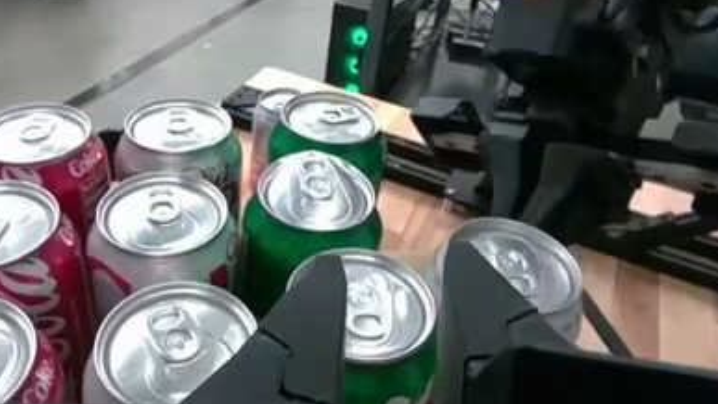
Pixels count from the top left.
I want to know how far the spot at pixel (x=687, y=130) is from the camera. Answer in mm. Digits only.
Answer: 284
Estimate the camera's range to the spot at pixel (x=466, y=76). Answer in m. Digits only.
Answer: 2.707
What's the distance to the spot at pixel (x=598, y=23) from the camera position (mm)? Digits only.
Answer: 280
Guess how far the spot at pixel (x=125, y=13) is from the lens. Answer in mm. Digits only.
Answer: 3149
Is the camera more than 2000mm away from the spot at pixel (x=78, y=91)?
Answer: yes
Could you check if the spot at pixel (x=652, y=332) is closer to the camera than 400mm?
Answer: no
